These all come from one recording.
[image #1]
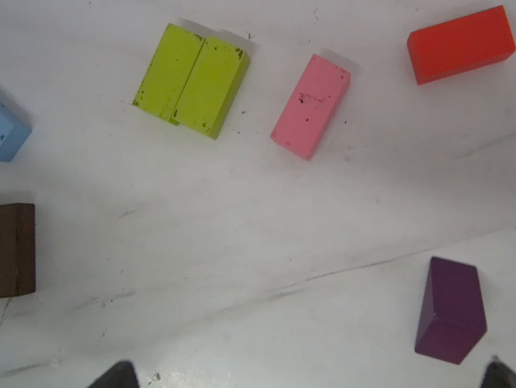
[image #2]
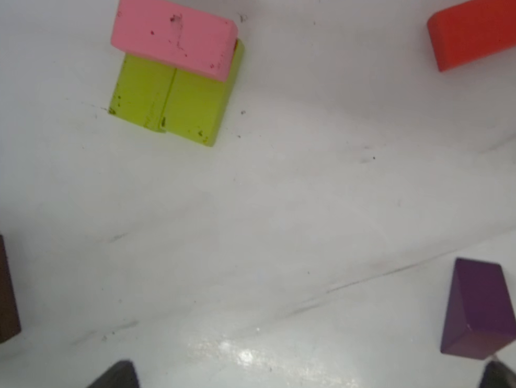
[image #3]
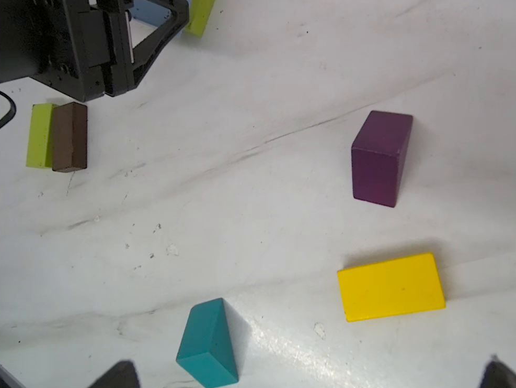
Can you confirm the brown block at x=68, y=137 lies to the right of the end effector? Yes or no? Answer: no
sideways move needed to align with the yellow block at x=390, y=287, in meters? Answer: 0.053 meters right or so.
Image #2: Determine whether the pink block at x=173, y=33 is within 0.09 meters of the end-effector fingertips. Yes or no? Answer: no
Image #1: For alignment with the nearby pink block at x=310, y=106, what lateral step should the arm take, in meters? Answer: About 0.005 meters right.
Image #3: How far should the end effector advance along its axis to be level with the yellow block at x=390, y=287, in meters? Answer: Estimated 0.100 meters.
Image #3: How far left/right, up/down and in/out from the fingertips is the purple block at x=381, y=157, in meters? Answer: It needs 0.046 meters right, 0.005 meters up and 0.129 meters forward.
